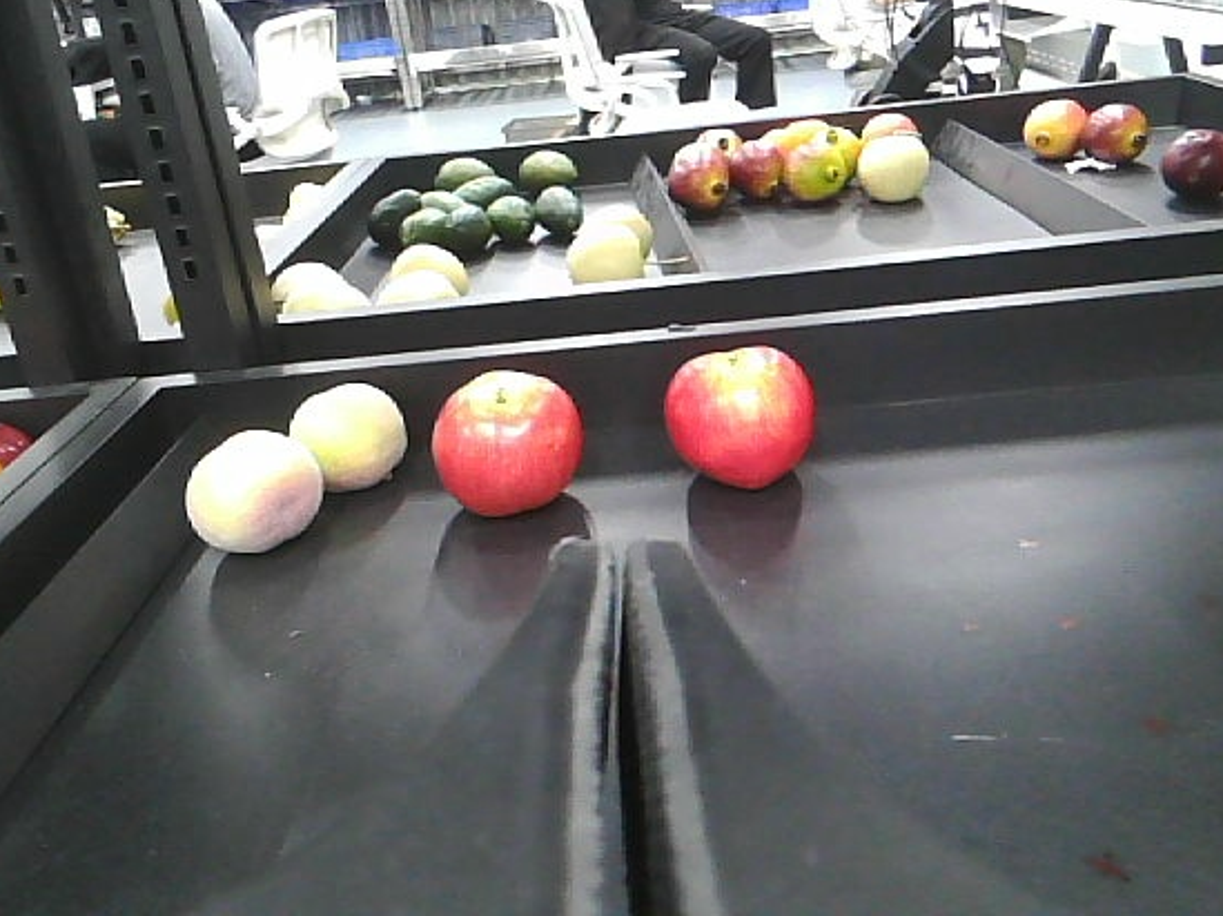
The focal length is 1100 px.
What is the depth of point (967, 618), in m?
0.569
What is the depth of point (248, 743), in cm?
54.2
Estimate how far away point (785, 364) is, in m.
0.715
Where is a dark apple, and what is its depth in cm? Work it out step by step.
Position in the image: (738, 404)
Edges: (664, 417), (814, 417)
Size in the image = 814 - 664 = 150 px
Physical size ~ 9.6 cm
Distance = focal length * physical size / size in the image = 1100 * 9.6 / 150 = 70.4 cm
